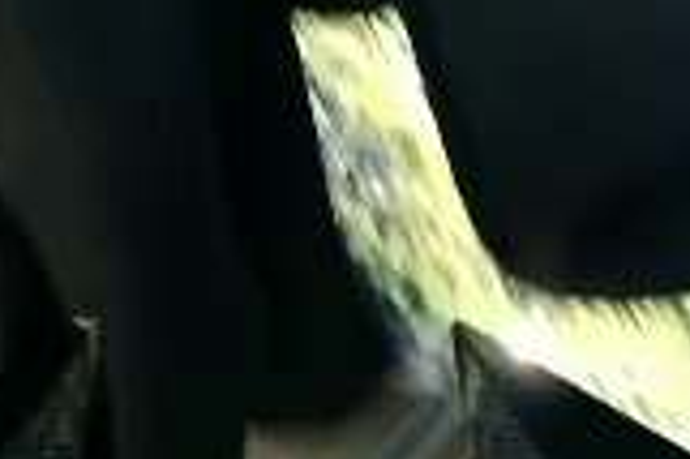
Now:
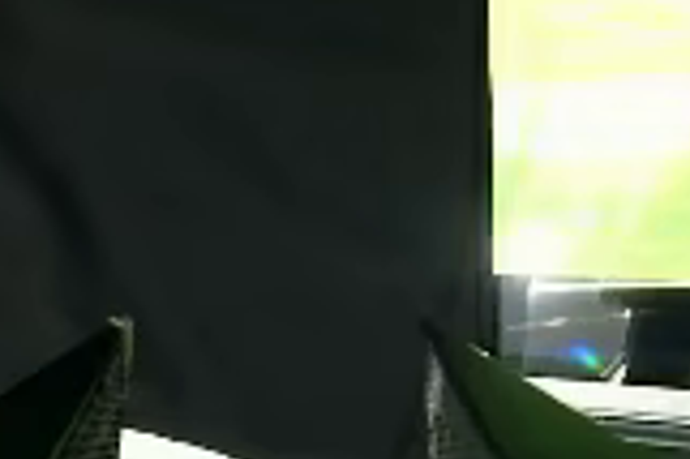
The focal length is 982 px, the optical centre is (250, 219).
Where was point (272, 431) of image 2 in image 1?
out of view
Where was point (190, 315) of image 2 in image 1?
out of view
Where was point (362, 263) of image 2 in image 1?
out of view
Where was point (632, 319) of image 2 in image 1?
out of view
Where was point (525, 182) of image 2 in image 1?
out of view
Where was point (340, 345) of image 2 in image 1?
out of view
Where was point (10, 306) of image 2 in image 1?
out of view
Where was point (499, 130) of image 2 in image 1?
out of view
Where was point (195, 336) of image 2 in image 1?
out of view
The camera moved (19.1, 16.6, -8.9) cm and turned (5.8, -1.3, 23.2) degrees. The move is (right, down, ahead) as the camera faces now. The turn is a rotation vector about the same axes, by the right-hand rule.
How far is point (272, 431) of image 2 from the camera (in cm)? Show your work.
In image 1: out of view, so can't triangulate
Depth: about 35.0 cm
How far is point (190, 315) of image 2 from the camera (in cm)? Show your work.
In image 1: out of view, so can't triangulate
Depth: about 34.0 cm
